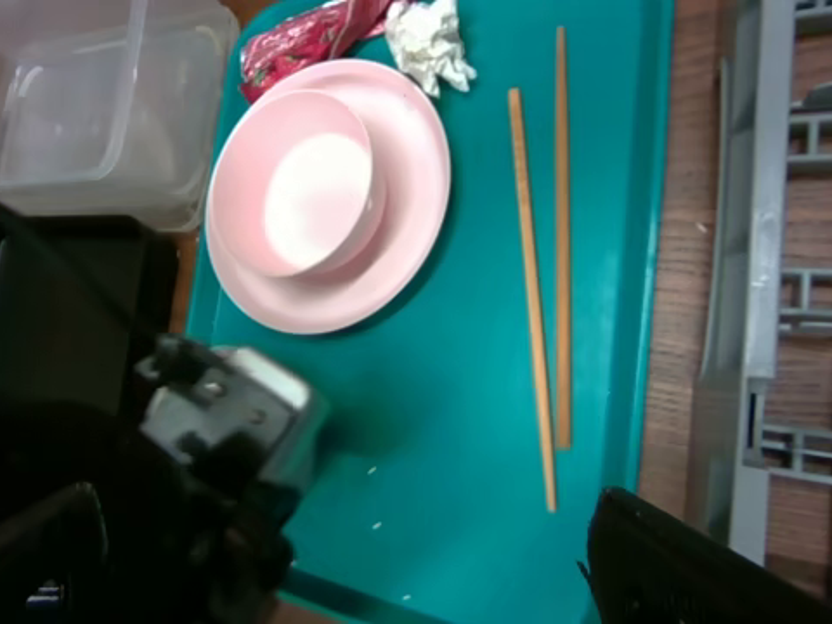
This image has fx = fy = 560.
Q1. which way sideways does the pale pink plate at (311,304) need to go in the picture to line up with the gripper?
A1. right

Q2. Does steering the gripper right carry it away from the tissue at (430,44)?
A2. No.

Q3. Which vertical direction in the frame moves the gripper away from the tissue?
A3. down

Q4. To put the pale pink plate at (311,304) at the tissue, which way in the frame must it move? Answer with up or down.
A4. up

